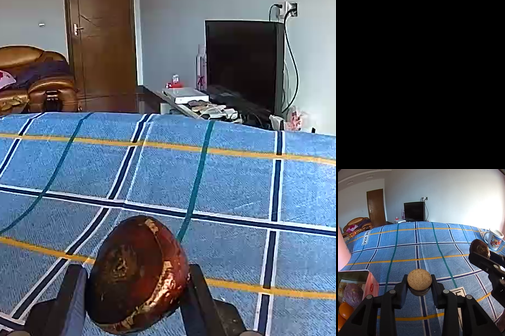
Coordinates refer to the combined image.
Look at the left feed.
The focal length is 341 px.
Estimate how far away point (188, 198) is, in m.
0.32
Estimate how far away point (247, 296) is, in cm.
21.6
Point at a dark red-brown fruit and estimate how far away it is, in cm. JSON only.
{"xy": [138, 273], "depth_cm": 10.5}
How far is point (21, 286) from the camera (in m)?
0.24
